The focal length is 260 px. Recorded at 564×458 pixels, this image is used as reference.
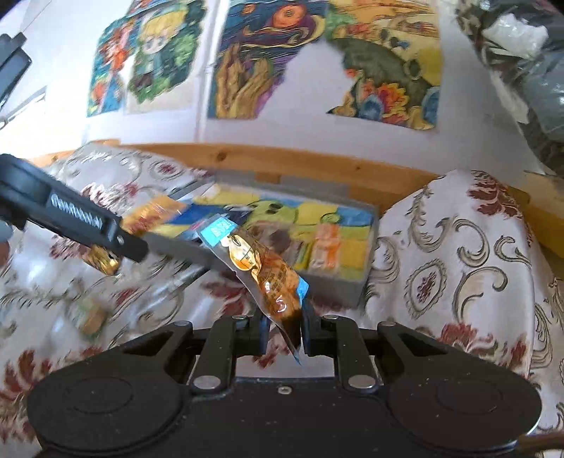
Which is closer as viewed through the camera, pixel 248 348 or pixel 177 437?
pixel 177 437

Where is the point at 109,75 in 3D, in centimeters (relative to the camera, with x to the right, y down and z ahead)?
(-59.5, -56.7, 60.3)

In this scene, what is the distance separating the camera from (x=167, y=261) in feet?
1.183

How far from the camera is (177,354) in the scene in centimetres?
7.1

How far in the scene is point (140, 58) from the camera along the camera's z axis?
1.841 feet

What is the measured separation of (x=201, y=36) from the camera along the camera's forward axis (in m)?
0.507

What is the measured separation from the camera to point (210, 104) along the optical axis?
22.32 inches

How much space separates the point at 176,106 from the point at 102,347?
606mm

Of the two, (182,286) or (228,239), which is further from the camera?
(182,286)

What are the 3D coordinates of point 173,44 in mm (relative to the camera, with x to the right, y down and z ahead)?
(-311, -553, 528)

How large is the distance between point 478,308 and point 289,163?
1.382ft

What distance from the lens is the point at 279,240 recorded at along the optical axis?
332 mm

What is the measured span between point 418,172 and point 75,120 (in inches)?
45.61

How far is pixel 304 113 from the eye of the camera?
20.84 inches

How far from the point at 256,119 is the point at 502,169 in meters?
0.590

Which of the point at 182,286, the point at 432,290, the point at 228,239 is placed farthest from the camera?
the point at 182,286

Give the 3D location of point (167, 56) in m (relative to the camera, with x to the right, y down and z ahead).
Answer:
(-0.328, -0.519, 0.545)

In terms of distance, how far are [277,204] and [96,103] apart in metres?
0.780

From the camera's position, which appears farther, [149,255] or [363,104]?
[363,104]

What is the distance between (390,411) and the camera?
0.146 feet

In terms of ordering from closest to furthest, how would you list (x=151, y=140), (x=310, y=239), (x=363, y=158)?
(x=310, y=239) → (x=363, y=158) → (x=151, y=140)

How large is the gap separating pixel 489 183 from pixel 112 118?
98.1 centimetres

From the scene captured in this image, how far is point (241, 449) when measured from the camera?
3.6cm
